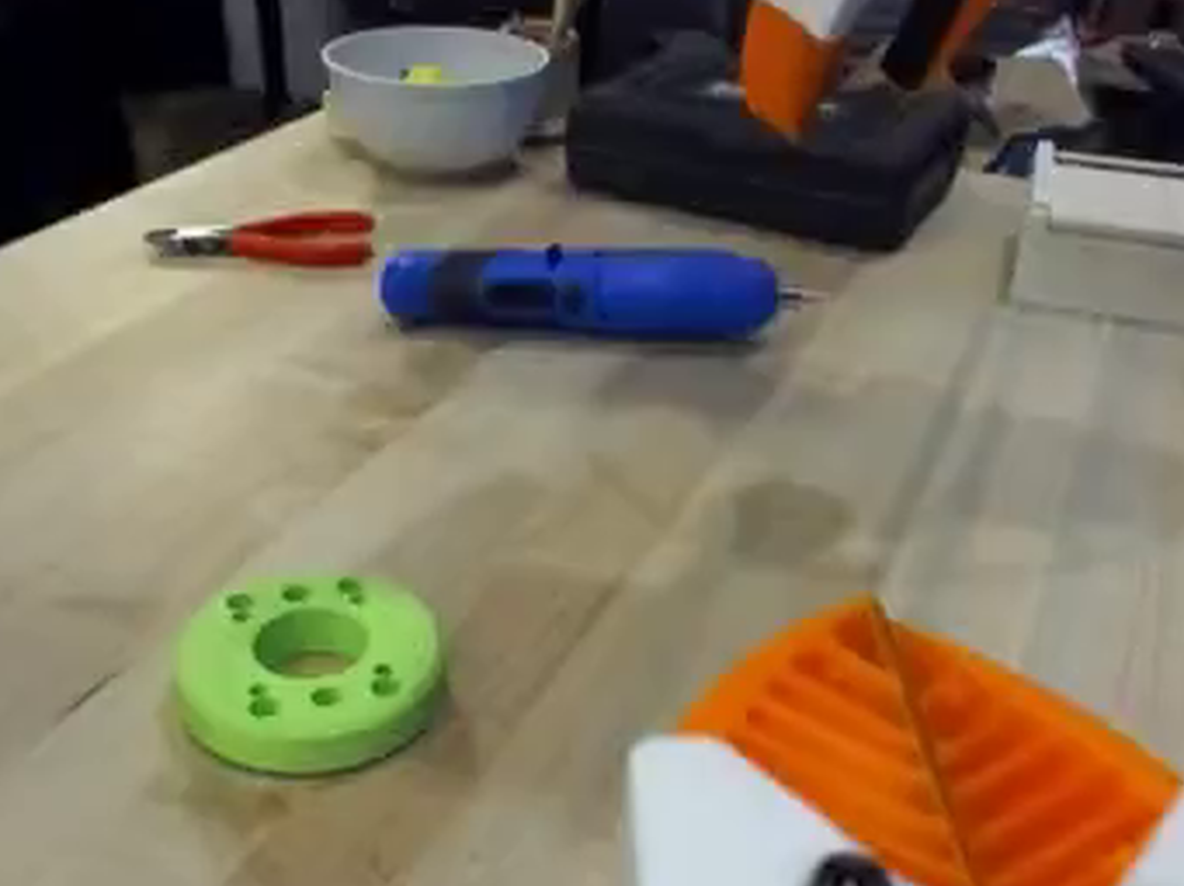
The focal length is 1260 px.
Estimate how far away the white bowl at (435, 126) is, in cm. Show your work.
Physical size: about 13.7 cm
Opposite edges: (331, 100), (539, 100)
Apparent size = 539 - 331 = 208 px
Distance = focal length * physical size / apparent size = 1260 * 13.7 / 208 = 83.0 cm
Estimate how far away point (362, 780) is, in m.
0.400
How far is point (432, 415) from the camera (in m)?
0.595
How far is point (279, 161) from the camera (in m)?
0.882
